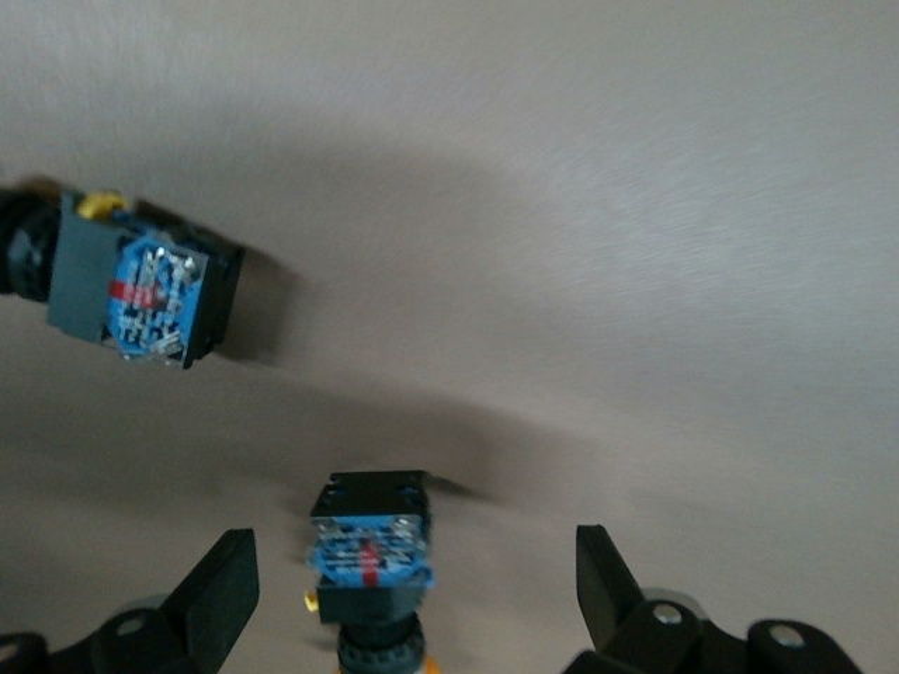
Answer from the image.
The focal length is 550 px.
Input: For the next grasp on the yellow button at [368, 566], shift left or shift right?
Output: I'd say left.
